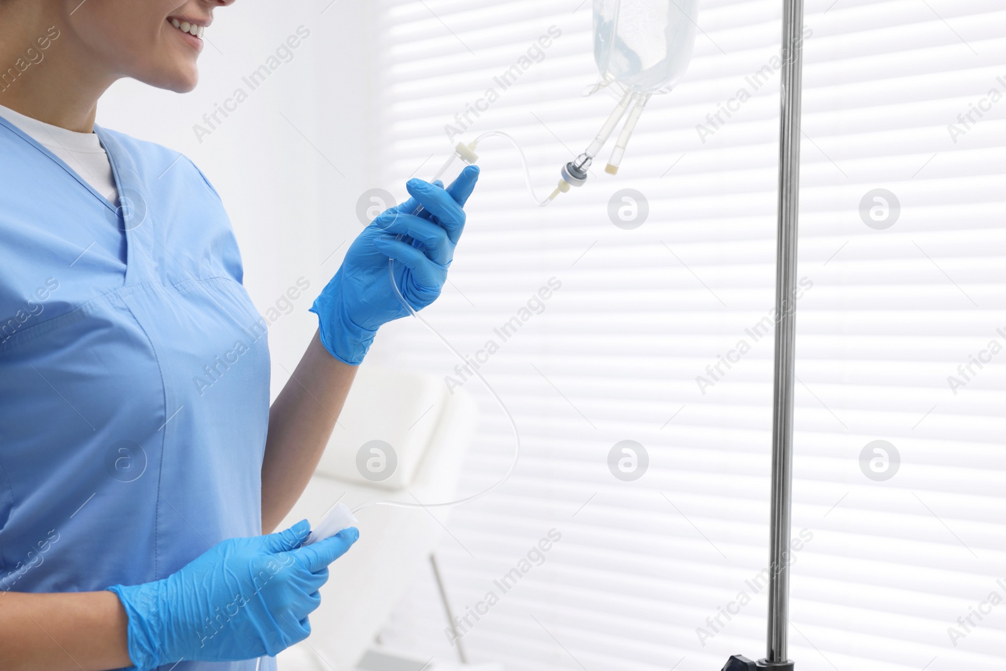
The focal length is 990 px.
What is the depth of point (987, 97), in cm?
114.7
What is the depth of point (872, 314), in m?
1.23
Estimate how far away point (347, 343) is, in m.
0.84
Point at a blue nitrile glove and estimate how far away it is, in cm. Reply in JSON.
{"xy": [412, 266], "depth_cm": 82.8}
